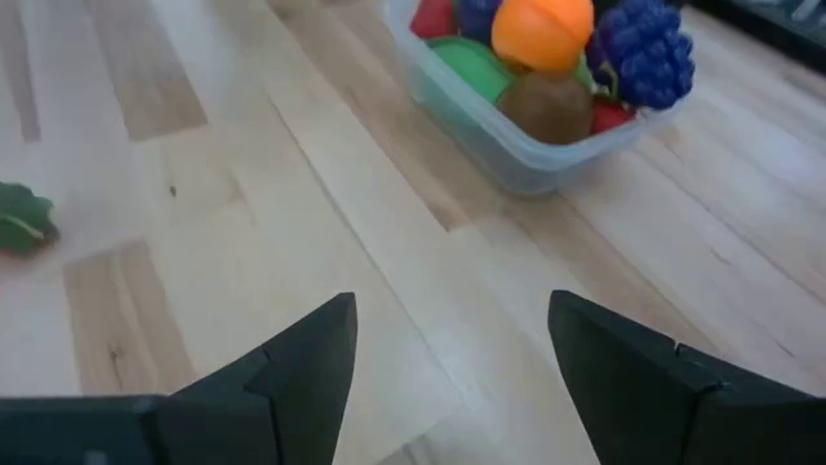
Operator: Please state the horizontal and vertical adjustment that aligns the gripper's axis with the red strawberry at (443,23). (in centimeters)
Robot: It's 0.8 cm right and 8.9 cm up in the gripper's frame.
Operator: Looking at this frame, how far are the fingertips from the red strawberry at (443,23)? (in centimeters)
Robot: Around 22.6 cm to the red strawberry at (443,23).
